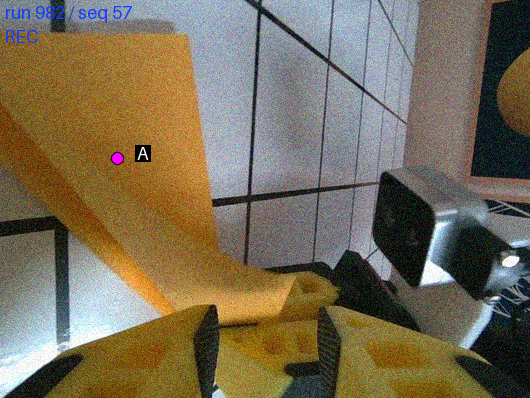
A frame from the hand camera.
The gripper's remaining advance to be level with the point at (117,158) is 3.6 centimeters.
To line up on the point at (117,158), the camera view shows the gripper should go up.
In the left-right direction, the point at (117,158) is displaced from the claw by 5.1 centimeters to the left.
